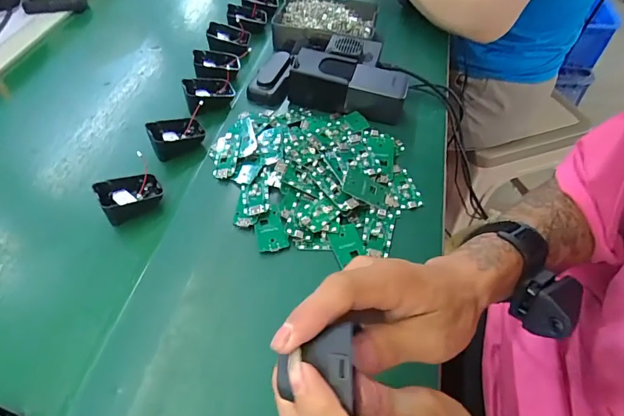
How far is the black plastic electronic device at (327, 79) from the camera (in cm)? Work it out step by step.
Edges: (260, 67), (409, 89)
Physical size ≈ 21.5 cm
Size in pixels = √((409 − 260)² + (89 − 67)²) = 151 px
Focal length ≈ 410 px
Distance = focal length × physical size ÷ size in pixels = 410 × 21.5 ÷ 151 = 58.4 cm
